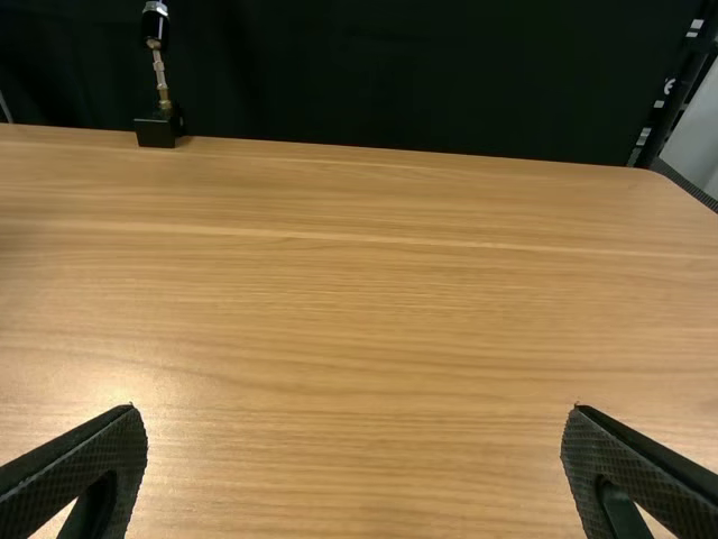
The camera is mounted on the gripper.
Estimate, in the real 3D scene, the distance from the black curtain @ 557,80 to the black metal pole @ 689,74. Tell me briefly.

Just about 25.8 cm.

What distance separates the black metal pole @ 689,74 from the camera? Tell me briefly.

77.9 cm, roughly.

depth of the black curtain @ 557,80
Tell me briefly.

Somewhere near 74.7 cm.

